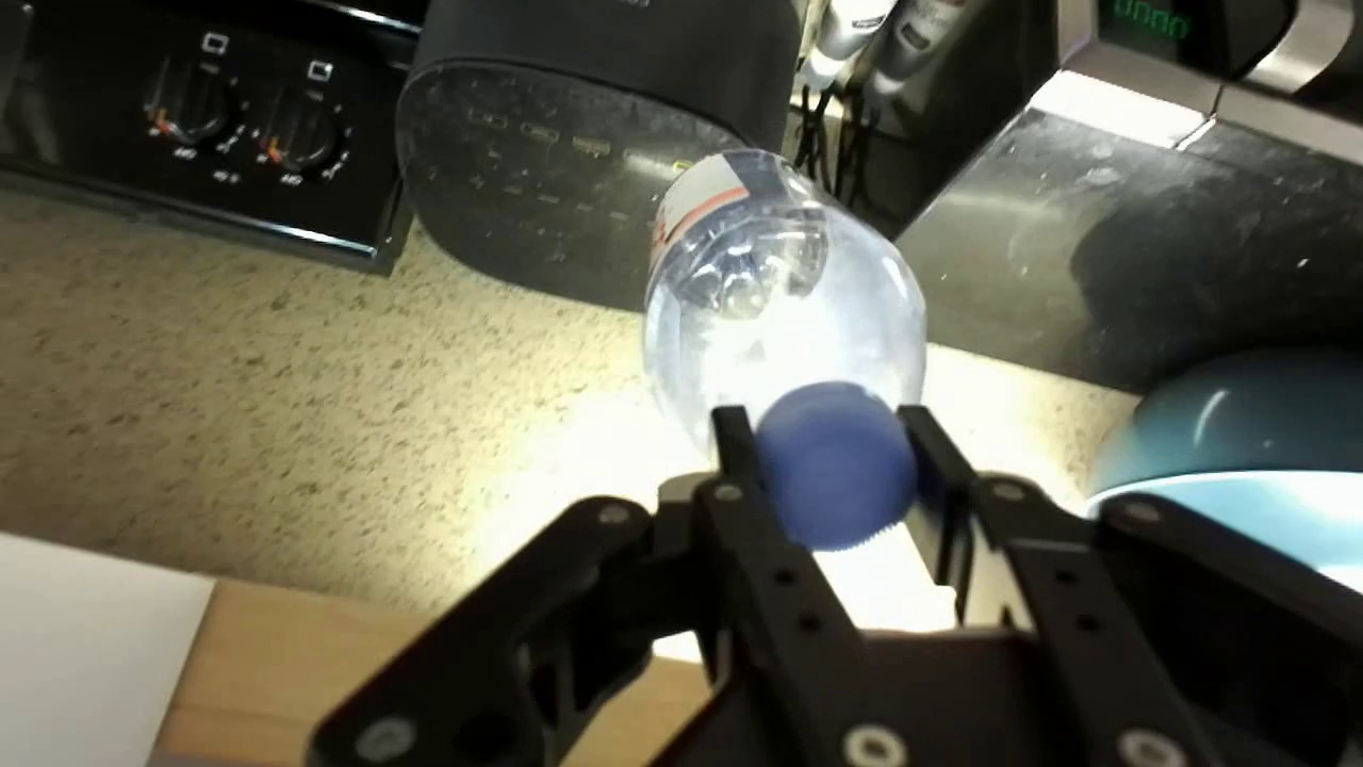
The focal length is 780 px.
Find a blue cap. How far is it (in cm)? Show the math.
Position in the image: (835, 454)
Endpoints: (806, 385), (866, 540)
Span in pixels = sqrt((866 - 806)^2 + (540 - 385)^2) = 166 px
Actual span ≈ 3.2 cm
Distance from the camera = focal length * actual span / span in pixels = 780 * 3.2 / 166 = 15.0 cm
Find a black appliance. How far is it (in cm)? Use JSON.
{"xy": [200, 110], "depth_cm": 53.6}
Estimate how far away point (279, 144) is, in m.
0.55
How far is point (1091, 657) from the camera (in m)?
0.08
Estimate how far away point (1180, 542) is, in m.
0.11
